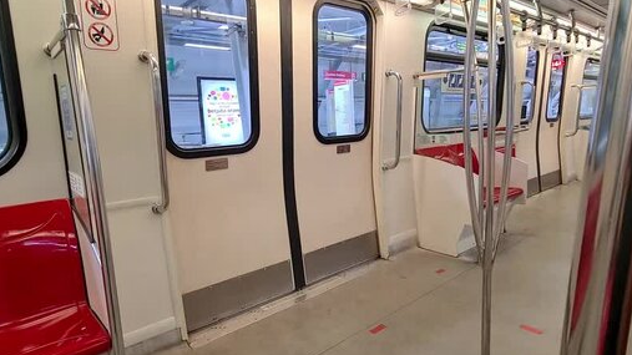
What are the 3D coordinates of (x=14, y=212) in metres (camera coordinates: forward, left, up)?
(1.70, 1.34, -0.15)

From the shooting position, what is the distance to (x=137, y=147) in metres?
2.03

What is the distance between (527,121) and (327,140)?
4.00m

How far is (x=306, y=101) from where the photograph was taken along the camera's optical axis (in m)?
2.88

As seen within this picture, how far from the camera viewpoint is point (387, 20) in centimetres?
314

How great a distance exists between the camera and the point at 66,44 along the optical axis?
1.13 m

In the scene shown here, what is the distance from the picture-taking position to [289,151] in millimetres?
2851

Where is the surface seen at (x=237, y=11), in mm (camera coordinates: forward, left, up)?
(2493, 514, 1085)

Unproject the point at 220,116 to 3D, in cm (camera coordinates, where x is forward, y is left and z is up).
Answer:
(253, 64, 41)

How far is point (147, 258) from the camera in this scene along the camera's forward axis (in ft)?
7.03

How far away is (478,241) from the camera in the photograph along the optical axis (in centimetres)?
171

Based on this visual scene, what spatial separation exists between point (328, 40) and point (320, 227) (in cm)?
151

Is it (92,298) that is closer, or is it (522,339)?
(92,298)

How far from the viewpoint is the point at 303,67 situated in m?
2.81

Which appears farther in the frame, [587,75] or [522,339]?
[587,75]

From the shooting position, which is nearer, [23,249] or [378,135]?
[23,249]

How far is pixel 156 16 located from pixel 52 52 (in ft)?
1.96

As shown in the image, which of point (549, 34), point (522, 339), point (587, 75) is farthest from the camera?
point (587, 75)

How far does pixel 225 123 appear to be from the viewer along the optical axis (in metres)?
2.54

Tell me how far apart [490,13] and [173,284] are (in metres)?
2.13

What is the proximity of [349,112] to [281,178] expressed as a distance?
2.96 ft

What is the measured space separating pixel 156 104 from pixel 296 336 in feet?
5.12

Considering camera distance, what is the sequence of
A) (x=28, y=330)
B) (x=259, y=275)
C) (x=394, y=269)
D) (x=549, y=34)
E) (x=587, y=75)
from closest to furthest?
(x=28, y=330) < (x=259, y=275) < (x=394, y=269) < (x=549, y=34) < (x=587, y=75)
